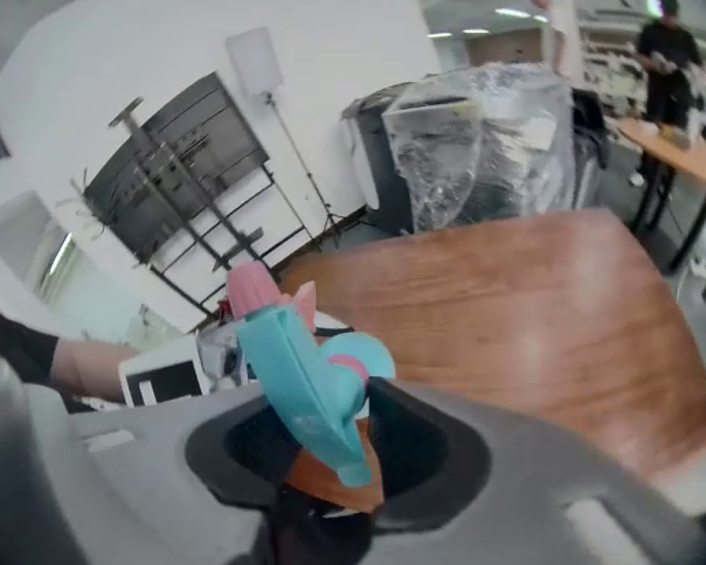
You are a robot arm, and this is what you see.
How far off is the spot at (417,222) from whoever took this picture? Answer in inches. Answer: It's roughly 35.1 inches from the lens.
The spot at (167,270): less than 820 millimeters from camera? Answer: No
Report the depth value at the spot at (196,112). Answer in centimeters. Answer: Around 77.9 centimeters.
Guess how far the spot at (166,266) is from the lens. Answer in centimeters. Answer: I'd estimate 125.1 centimeters.
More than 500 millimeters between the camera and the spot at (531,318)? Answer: No
